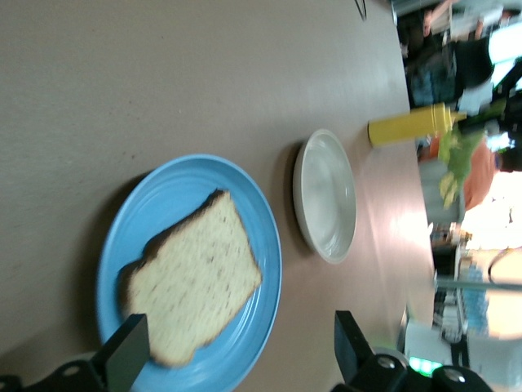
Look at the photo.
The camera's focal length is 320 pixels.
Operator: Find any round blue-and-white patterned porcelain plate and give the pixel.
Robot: Not in the image
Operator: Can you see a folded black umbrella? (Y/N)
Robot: N
